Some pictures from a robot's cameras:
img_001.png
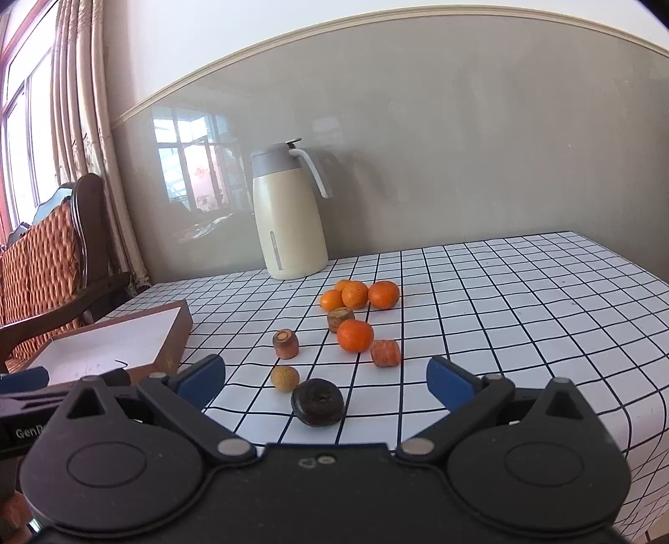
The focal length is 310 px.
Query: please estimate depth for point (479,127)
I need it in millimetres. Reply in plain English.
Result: The depth is 558 mm.
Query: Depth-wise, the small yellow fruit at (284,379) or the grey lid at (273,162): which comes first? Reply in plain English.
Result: I'd say the small yellow fruit.
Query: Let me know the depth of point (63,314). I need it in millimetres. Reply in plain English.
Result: Roughly 566 mm.
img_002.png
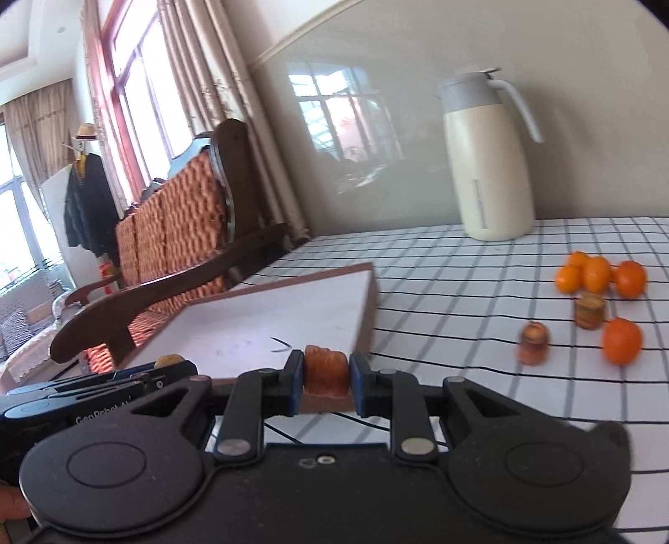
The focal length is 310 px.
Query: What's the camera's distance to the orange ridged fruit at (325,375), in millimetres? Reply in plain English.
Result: Maybe 117 mm.
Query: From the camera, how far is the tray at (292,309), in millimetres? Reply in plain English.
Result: The depth is 447 mm.
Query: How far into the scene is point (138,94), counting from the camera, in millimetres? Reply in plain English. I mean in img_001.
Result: The depth is 708 mm.
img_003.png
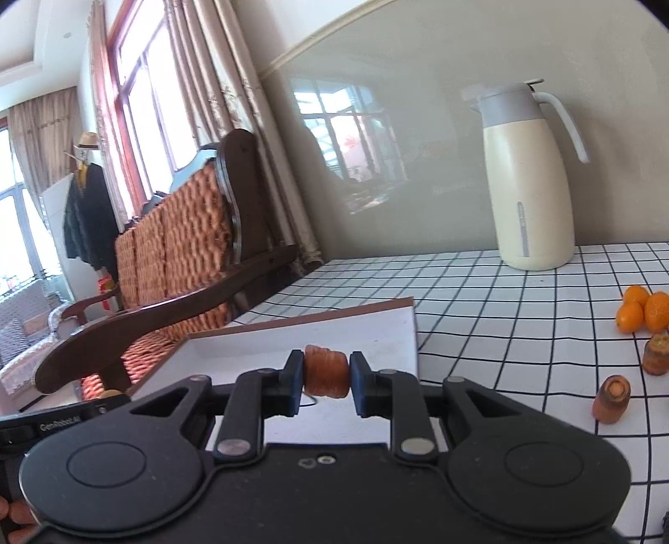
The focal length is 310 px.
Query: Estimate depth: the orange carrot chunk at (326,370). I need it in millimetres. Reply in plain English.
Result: It's roughly 116 mm from the lens.
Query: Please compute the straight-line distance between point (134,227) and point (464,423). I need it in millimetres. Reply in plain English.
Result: About 1856 mm.
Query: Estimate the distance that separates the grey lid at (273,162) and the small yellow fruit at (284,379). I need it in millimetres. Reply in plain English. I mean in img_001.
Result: I'd say 430 mm.
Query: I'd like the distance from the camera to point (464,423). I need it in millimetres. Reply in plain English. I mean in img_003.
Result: Roughly 65 mm.
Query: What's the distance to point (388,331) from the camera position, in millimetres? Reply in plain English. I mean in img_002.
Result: Depth: 333 mm.
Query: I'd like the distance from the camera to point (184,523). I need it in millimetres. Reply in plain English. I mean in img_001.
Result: Somewhere near 34 mm.
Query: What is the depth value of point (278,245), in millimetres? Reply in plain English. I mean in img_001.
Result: 601 mm from the camera.
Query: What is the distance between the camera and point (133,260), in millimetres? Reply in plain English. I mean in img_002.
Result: 1532 mm, roughly.
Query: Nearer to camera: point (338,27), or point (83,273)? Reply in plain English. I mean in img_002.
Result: Point (338,27) is nearer the lens.
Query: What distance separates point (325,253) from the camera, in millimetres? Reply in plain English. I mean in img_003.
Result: Somewhere near 834 mm.
